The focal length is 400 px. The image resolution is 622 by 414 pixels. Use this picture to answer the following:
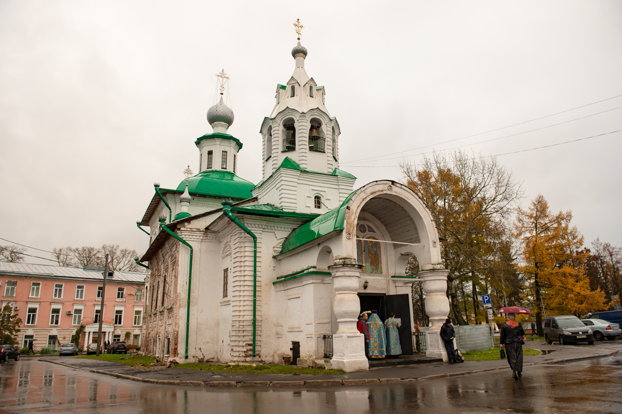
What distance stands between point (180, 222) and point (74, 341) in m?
31.7

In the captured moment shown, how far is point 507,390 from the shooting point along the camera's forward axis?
7.49 metres

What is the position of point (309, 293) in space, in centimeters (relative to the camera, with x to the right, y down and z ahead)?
(-6, 285, 1330)

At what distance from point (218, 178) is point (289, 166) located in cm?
866

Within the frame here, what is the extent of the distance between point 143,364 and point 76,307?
30357mm

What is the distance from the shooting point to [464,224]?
24.0 meters

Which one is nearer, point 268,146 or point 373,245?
point 373,245

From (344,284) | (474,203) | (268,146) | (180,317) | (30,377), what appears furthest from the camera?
(474,203)

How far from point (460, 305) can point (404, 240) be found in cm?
1735

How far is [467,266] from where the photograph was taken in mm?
23188

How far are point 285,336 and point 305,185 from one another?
6598 mm

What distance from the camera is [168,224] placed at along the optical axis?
18250mm

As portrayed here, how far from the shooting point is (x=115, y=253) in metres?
48.8

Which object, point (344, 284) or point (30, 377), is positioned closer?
point (344, 284)

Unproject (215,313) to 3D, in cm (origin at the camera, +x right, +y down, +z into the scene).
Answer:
(-415, 466, 1750)

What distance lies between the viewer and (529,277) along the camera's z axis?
27438 millimetres

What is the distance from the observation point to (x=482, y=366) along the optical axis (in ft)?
37.1

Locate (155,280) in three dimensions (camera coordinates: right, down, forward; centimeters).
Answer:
(-987, 465, 2553)

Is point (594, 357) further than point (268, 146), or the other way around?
point (268, 146)

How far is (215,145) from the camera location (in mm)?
27125

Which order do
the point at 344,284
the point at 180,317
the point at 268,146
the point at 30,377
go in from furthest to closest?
the point at 268,146 > the point at 180,317 > the point at 30,377 > the point at 344,284

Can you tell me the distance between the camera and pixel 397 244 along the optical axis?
15.8 meters

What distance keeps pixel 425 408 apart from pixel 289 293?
8.79 metres
